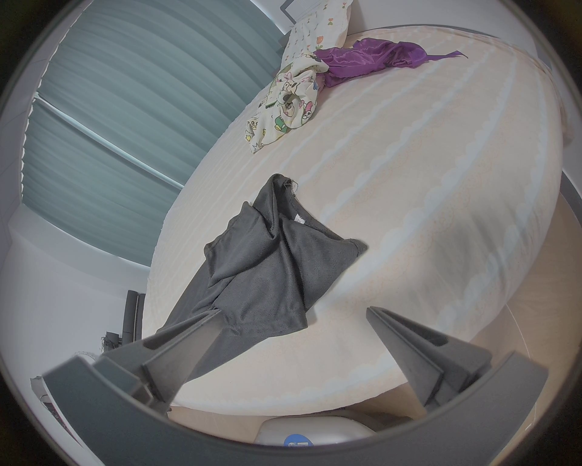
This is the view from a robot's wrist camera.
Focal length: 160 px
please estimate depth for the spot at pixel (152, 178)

49.6 in

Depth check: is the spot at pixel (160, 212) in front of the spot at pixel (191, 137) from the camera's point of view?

no

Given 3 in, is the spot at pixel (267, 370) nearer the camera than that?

no

